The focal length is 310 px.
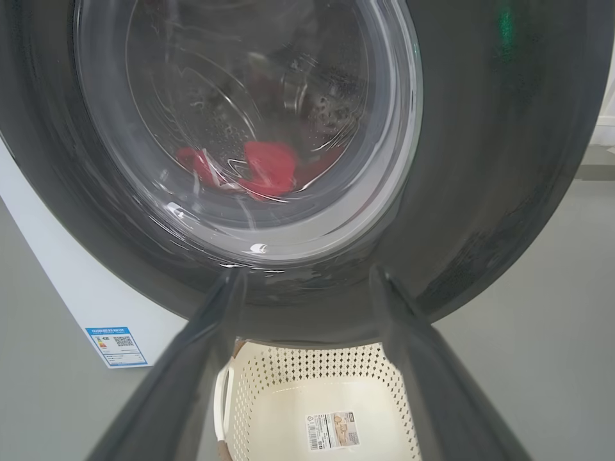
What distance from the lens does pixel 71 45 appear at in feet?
0.94

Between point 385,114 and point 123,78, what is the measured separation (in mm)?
291

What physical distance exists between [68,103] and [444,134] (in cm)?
37.4

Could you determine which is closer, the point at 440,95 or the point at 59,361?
the point at 440,95

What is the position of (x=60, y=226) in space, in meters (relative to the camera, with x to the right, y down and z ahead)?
(-0.315, -0.005, 0.391)

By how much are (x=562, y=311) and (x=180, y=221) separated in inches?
34.10

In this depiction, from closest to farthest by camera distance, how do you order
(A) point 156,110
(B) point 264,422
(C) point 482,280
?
1. (C) point 482,280
2. (A) point 156,110
3. (B) point 264,422

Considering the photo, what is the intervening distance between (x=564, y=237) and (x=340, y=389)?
0.92 metres

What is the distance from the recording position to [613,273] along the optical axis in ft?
2.76

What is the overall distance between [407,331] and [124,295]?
1.637ft

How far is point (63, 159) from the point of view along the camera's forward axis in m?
0.32

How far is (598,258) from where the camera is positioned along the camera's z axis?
0.89m

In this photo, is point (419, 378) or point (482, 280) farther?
point (482, 280)

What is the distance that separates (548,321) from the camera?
700 mm

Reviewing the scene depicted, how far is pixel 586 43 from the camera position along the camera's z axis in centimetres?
16.4

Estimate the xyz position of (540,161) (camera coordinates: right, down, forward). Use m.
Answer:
(0.153, -0.045, 0.202)

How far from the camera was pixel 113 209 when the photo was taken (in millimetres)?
355

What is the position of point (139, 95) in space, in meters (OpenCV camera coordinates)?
(-0.194, -0.157, 0.365)

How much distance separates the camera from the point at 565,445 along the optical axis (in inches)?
18.76

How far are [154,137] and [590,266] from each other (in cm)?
113.3

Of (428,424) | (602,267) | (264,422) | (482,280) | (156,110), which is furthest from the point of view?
(602,267)

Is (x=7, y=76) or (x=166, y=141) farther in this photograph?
(x=166, y=141)

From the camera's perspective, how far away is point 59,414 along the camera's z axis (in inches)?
20.39
